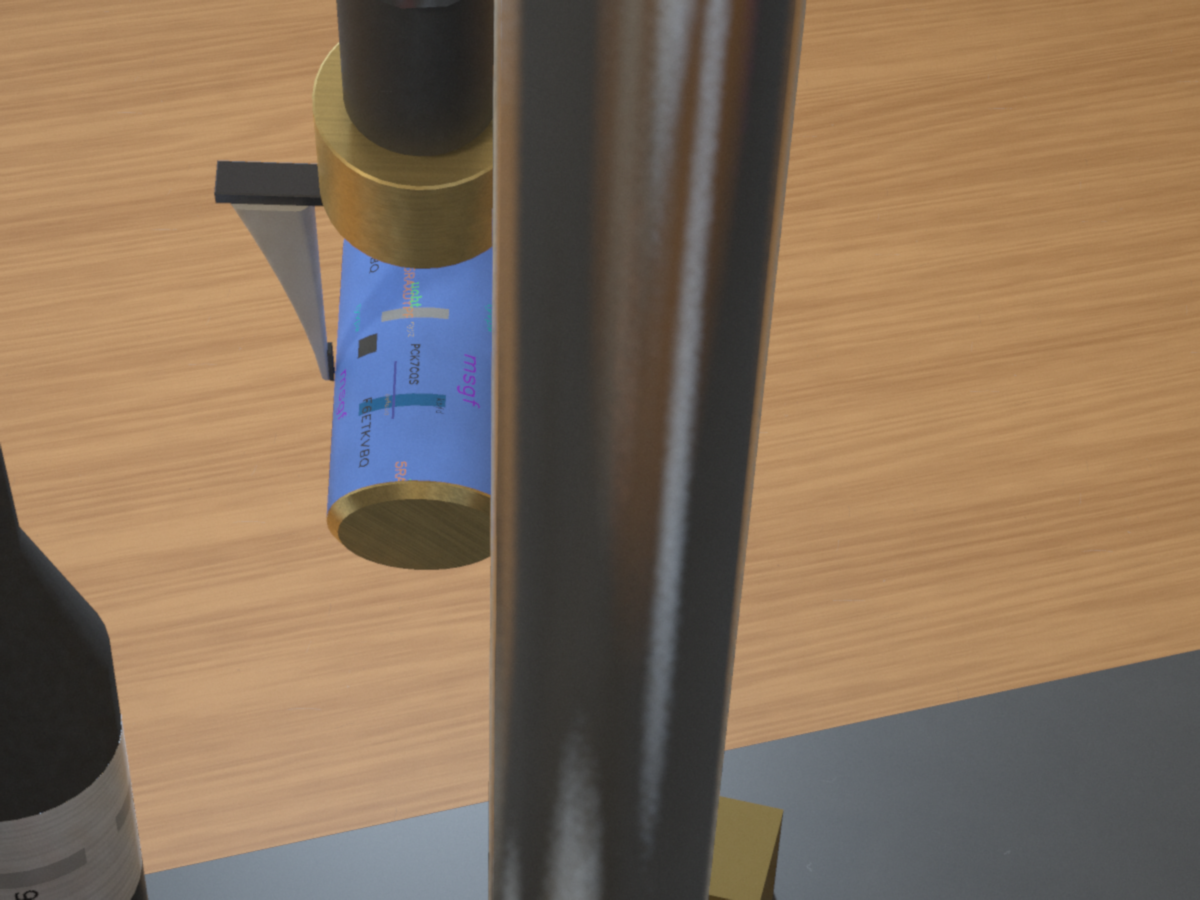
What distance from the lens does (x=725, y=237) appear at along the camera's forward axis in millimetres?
393

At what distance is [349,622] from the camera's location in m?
1.903

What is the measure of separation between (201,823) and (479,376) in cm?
101.3

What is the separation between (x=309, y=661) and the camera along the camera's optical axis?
1867mm

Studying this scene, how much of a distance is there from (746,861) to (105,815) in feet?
0.800

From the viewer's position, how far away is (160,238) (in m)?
2.323

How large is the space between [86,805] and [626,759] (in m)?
0.336

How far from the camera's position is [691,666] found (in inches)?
18.31

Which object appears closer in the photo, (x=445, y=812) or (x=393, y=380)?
(x=393, y=380)

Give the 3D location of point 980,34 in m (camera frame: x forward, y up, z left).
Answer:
(2.693, 0.485, -0.444)

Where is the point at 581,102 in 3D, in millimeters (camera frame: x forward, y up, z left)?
(374, 56, 3)

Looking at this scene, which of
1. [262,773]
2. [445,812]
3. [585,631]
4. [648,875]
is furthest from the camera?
[262,773]

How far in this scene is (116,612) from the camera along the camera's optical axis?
74.98 inches

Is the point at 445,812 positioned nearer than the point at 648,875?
No

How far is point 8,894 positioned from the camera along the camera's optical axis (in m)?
0.765

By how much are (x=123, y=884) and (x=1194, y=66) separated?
212.0 cm

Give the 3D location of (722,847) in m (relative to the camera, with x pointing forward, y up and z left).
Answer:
(0.875, -0.151, -0.046)

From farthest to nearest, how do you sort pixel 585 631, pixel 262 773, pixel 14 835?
1. pixel 262 773
2. pixel 14 835
3. pixel 585 631

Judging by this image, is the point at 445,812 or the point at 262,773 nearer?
the point at 445,812

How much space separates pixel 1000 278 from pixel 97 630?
5.502 feet

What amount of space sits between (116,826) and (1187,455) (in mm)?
1501

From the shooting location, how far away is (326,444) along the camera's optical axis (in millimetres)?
2080

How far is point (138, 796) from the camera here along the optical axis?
1.751 m
